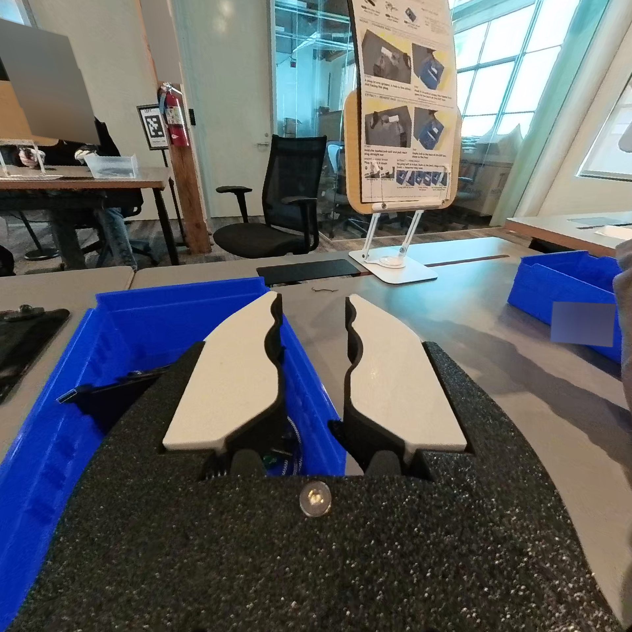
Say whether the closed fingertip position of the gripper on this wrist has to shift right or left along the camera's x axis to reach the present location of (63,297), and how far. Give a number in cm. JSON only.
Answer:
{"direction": "left", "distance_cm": 47.3}

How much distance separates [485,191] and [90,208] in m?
4.631

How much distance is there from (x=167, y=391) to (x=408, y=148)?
707 mm

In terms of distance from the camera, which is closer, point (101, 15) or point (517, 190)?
point (101, 15)

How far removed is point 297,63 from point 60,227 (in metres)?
3.200

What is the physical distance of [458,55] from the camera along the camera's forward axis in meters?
4.278

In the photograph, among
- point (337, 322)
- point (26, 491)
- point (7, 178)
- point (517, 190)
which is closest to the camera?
point (26, 491)

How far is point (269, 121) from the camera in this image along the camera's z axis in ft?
11.034

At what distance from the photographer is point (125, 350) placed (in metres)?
0.364

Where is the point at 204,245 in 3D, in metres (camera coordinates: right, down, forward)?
(-1.062, -0.670, 2.527)

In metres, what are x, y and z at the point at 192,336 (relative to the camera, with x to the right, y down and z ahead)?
(-0.187, 0.031, 0.401)

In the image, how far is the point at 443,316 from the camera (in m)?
0.529

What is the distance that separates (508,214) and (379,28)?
4.509 m

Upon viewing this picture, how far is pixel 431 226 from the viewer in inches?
147.86

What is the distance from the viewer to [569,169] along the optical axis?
11.373 feet

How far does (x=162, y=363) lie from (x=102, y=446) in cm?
36.2

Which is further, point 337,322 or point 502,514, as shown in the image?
point 337,322

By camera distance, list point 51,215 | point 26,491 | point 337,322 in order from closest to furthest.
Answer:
point 26,491, point 337,322, point 51,215

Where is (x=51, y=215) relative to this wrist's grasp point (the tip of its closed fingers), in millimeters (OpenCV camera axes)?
(-1584, -593, 1446)

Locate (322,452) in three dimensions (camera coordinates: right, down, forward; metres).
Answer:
(0.005, 0.117, 0.228)

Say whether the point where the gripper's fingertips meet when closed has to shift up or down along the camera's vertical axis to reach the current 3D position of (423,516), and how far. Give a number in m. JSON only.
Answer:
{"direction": "down", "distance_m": 0.045}

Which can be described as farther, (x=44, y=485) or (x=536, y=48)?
(x=536, y=48)

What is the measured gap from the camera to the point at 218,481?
0.166ft

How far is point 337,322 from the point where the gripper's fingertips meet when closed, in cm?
35.3

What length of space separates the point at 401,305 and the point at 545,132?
15.220ft

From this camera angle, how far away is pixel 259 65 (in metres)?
3.050

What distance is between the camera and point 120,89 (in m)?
2.737
